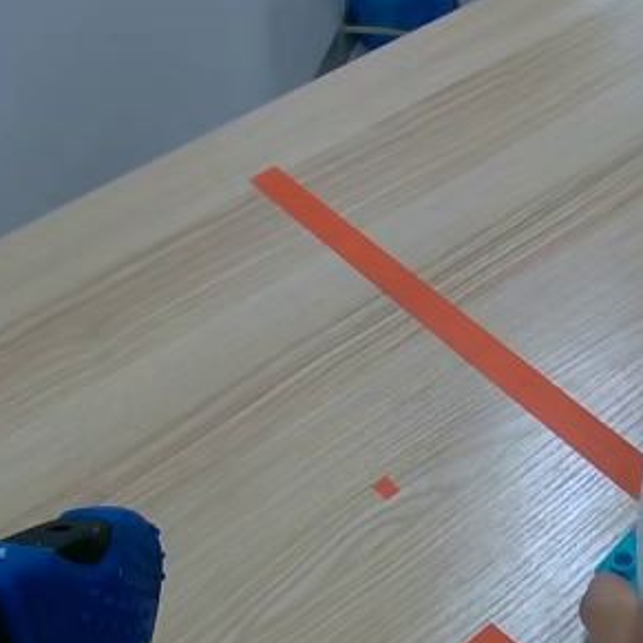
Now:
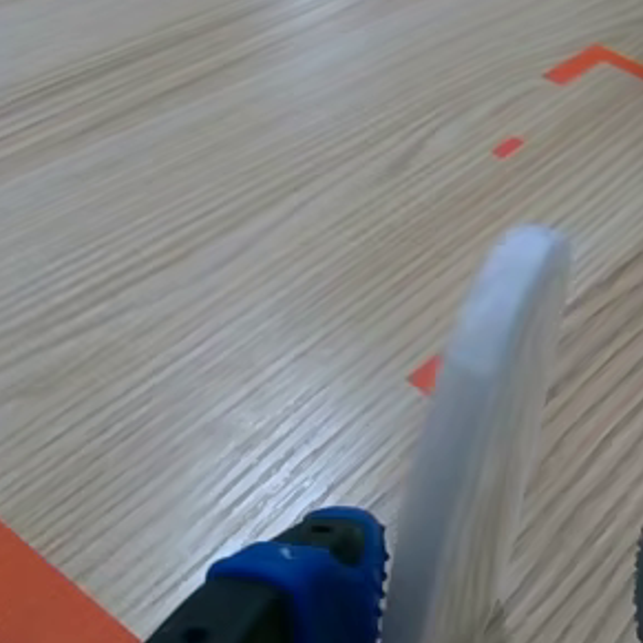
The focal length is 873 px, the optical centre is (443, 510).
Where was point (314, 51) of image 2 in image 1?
out of view
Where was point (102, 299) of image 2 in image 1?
out of view
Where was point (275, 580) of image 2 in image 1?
on the gripper
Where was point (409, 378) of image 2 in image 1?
out of view
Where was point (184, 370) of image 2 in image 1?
out of view
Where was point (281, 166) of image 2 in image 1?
out of view
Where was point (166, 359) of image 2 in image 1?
out of view
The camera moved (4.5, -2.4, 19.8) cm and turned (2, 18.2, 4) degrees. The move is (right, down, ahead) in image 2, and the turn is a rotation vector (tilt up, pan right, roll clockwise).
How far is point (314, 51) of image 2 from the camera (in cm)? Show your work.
Same point in image 1: out of view, so can't triangulate
Depth by eye ≈ 32.3 cm
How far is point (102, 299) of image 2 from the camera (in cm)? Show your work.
Same point in image 1: out of view, so can't triangulate
Depth by eye ≈ 23.0 cm
